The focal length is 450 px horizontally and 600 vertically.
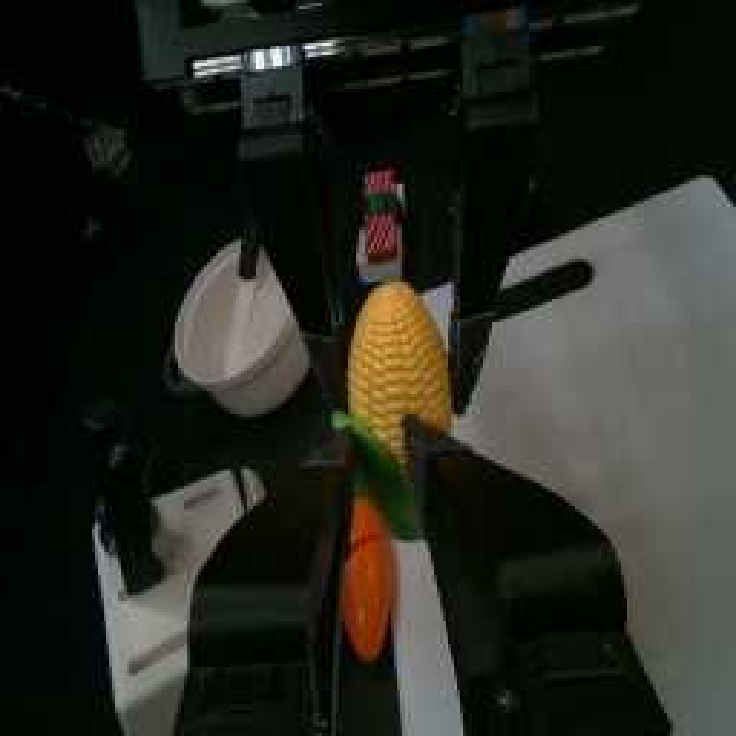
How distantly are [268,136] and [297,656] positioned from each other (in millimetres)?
97

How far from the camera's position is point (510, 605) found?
0.232 ft

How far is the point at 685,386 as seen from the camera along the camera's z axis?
25.5 cm

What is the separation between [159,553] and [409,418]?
124 mm

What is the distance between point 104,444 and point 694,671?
0.854 ft

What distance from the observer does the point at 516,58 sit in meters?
0.12

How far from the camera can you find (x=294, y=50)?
120mm

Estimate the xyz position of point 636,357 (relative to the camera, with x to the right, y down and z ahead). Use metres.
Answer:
(0.170, -0.006, 0.272)

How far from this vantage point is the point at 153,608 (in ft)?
0.58

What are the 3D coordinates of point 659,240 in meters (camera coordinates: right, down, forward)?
(0.204, -0.067, 0.302)

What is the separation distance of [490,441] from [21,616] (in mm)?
374

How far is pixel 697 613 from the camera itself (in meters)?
0.21

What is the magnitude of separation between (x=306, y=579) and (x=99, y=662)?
1.042 ft

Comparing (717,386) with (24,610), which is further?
(24,610)

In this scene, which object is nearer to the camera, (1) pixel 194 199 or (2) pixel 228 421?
(2) pixel 228 421

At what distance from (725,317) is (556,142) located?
6.81 inches

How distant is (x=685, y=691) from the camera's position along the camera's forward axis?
0.653ft

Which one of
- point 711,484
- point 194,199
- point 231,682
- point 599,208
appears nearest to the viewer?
point 231,682

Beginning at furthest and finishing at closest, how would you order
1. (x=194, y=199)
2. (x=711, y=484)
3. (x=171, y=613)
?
(x=194, y=199)
(x=711, y=484)
(x=171, y=613)

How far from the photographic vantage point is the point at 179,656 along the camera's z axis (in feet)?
0.55

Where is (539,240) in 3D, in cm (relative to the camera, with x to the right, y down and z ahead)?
(13.5, -7.5, 33.7)

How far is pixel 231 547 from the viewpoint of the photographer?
81mm
